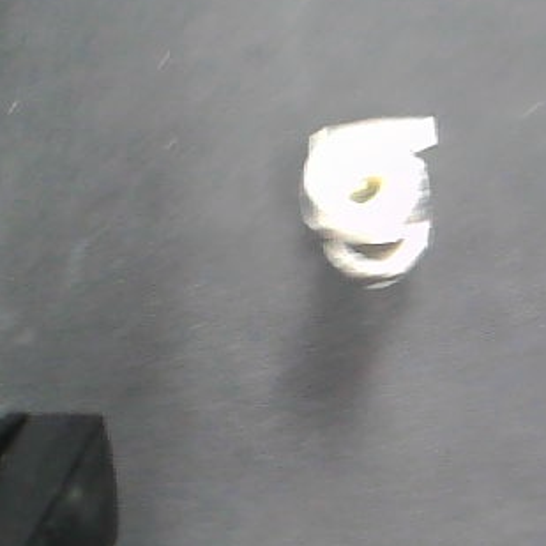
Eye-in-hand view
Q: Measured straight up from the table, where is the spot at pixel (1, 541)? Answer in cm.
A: 26.8 cm
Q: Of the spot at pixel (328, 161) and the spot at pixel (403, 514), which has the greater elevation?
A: the spot at pixel (328, 161)
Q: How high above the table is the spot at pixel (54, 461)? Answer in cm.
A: 25.7 cm
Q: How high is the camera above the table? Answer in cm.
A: 35.7 cm
